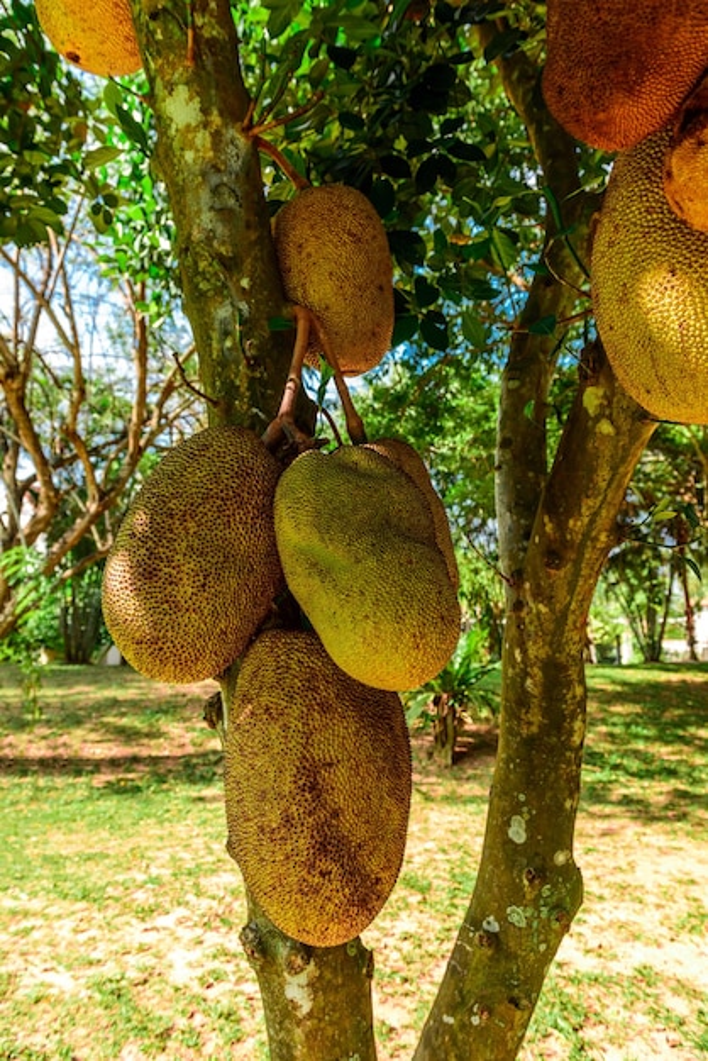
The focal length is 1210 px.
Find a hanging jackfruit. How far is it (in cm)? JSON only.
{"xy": [315, 790], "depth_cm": 151.7}
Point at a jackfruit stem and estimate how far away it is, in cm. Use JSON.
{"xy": [292, 388], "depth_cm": 168.9}
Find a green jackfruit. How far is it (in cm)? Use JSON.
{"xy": [195, 560], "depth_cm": 160.5}
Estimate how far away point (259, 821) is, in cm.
151.4
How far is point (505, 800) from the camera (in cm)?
220.4
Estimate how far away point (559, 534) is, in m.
2.018
